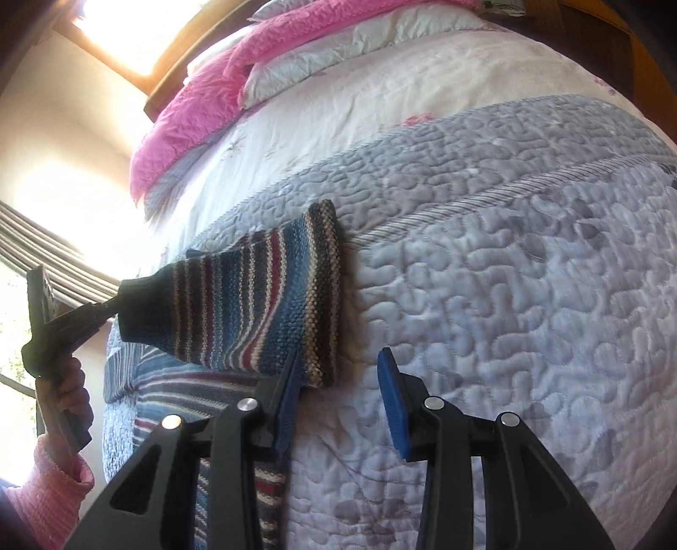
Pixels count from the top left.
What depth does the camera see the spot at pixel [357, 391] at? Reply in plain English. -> Around 18.8cm.
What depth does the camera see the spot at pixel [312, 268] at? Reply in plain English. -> Around 21.9cm.
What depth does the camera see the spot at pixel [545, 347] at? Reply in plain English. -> Around 12.8cm.
